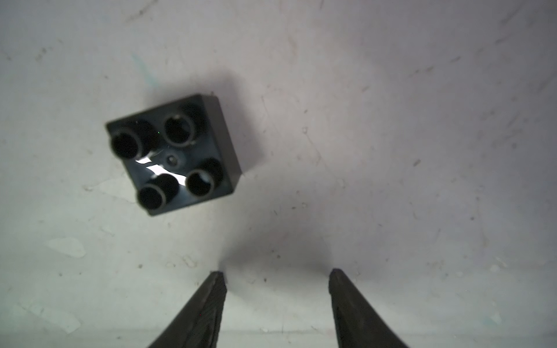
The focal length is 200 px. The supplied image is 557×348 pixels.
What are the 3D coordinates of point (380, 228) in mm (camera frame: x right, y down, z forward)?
(53, 27, 97)

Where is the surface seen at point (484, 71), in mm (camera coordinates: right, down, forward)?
(85, -37, 78)

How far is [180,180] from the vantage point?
2.60 inches

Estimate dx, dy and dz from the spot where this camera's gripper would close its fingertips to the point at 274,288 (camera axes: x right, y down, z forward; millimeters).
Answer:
(0, 9, 10)

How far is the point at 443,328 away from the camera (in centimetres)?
11.8

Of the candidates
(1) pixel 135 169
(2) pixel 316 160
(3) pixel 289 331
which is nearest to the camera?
(1) pixel 135 169

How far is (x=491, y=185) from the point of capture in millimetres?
93

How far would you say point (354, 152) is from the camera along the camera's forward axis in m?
0.09

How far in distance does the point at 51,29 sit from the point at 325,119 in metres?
0.10

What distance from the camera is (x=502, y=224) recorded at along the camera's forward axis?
9.9 cm

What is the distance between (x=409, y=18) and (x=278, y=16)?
0.05 meters

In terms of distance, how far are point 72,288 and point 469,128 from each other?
0.20 m

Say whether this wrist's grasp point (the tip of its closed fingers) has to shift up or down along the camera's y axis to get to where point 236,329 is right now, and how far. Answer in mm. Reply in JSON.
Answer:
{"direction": "down", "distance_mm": 35}

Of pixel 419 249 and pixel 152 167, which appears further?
pixel 419 249

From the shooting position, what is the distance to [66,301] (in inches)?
4.06

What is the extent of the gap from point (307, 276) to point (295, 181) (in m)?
0.05

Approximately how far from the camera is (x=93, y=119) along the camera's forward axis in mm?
78

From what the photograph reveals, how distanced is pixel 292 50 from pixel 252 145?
3.8 cm

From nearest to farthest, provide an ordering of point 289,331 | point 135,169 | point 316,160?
point 135,169
point 316,160
point 289,331

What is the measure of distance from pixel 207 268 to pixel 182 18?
102 mm

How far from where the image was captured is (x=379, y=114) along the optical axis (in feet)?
0.27

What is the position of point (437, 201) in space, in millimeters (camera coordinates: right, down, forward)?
(78, 14, 94)

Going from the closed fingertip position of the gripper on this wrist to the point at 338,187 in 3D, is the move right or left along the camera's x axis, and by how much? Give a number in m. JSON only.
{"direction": "right", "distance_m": 0.029}

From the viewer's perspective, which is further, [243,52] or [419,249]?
[419,249]

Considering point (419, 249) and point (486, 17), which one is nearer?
point (486, 17)

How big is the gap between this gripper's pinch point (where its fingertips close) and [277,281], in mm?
10

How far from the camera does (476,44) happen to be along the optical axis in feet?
0.25
